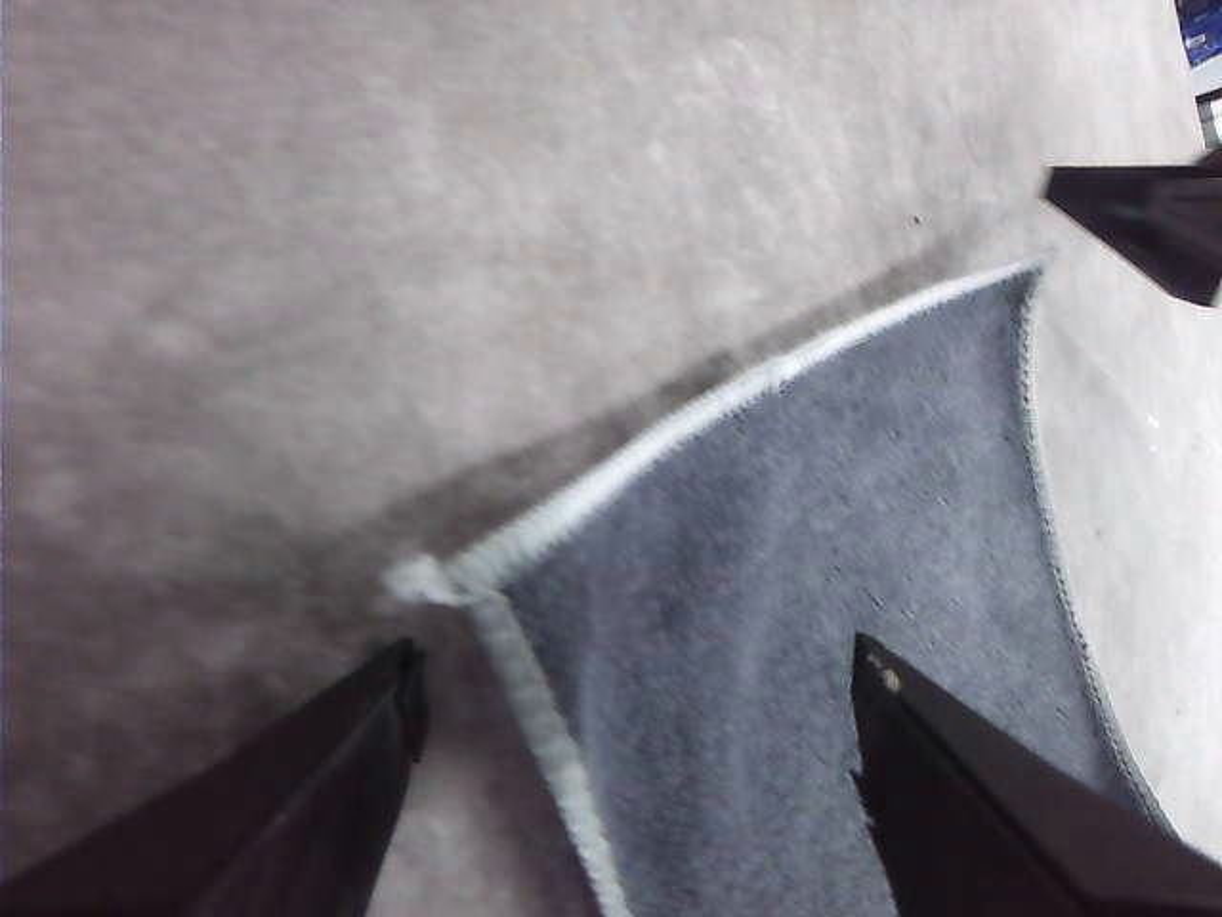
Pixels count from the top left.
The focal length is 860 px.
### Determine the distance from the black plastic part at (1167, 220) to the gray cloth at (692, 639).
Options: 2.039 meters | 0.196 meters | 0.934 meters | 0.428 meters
0.196 meters

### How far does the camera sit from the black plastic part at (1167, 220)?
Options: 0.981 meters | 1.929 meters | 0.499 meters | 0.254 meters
0.254 meters

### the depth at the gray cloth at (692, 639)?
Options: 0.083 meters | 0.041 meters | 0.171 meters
0.171 meters

